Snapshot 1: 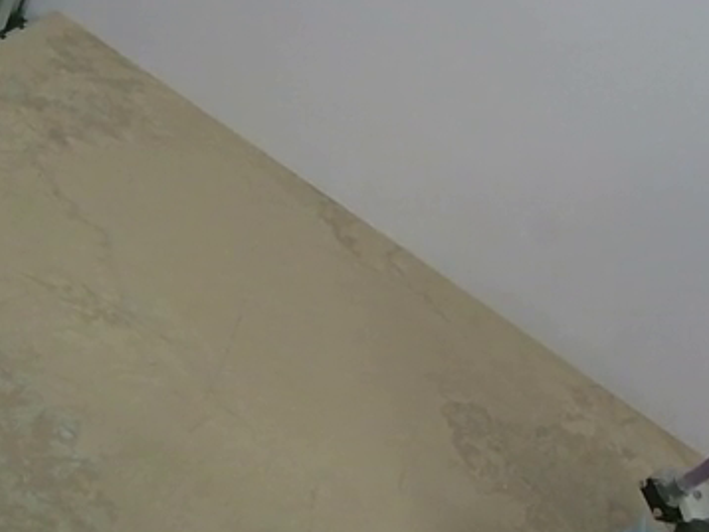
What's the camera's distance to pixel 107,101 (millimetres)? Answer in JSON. {"value_mm": 623}
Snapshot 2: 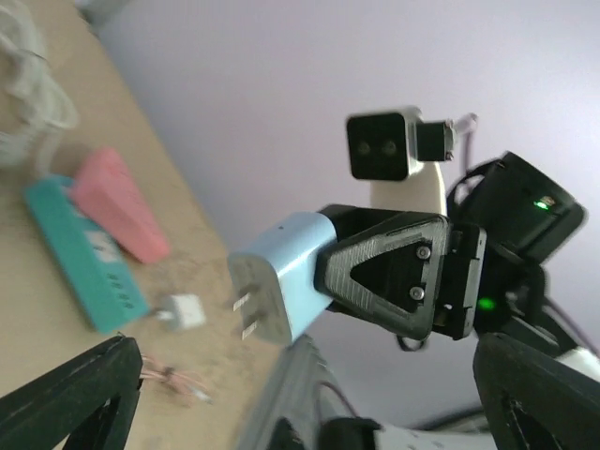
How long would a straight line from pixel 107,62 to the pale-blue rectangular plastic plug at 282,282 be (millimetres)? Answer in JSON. {"value_mm": 632}
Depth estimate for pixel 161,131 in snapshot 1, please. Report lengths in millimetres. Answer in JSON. {"value_mm": 638}
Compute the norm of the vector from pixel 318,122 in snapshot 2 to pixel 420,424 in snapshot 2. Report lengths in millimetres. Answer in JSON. {"value_mm": 641}
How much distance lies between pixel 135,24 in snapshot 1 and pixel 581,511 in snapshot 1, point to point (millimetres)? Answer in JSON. {"value_mm": 551}
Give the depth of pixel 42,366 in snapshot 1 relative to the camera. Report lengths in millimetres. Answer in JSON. {"value_mm": 414}
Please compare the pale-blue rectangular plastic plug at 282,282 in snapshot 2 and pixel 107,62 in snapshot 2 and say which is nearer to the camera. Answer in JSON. {"value": "pale-blue rectangular plastic plug at 282,282 in snapshot 2"}
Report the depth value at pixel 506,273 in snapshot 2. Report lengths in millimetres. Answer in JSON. {"value_mm": 276}
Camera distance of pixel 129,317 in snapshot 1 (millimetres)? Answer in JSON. {"value_mm": 478}
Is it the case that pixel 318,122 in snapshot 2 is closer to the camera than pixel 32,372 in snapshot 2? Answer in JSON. {"value": false}
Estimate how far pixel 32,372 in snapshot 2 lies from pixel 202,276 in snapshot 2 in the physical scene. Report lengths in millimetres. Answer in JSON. {"value_mm": 272}
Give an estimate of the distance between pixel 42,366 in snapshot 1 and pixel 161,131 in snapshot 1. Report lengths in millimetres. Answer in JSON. {"value_mm": 279}
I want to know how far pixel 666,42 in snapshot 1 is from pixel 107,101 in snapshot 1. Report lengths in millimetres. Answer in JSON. {"value_mm": 438}
